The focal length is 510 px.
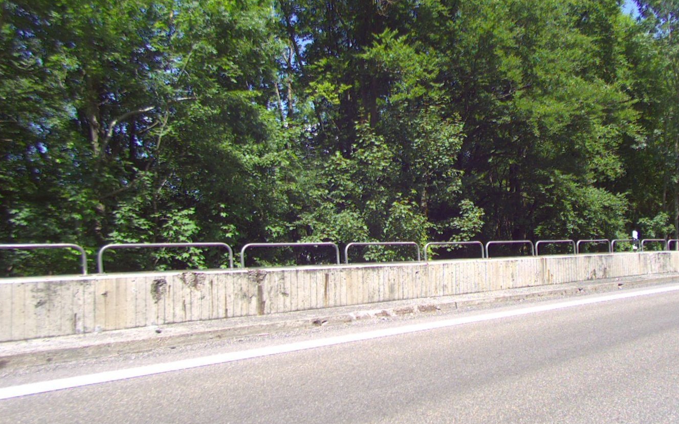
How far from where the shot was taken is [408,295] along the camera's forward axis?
9.83 m

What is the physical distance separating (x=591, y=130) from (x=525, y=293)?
1682 cm

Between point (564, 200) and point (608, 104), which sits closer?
point (608, 104)

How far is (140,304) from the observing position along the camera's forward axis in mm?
6984

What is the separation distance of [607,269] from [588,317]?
268 inches

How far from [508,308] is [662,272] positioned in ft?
31.3

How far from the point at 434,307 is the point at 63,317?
5907mm

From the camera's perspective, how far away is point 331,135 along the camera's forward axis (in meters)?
22.7

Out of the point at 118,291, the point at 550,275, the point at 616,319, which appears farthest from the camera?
the point at 550,275

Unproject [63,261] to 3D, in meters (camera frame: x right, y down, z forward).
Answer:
(-5.36, 0.93, 10.17)

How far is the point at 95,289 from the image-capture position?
21.9 feet

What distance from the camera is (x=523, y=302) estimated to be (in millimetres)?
10236

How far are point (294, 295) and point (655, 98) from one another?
86.5 ft

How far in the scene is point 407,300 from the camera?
9399mm

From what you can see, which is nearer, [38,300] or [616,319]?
[38,300]

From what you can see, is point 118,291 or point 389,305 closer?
point 118,291

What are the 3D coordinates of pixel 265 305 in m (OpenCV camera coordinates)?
(-1.15, 1.42, 8.01)

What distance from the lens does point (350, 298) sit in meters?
9.03

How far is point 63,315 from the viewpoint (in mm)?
6450

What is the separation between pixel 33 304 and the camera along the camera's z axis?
626cm

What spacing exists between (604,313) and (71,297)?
8.49m

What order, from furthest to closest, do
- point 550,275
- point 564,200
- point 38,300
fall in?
point 564,200 > point 550,275 > point 38,300

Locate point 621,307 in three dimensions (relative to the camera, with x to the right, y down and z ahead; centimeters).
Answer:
(557, 180, 968)
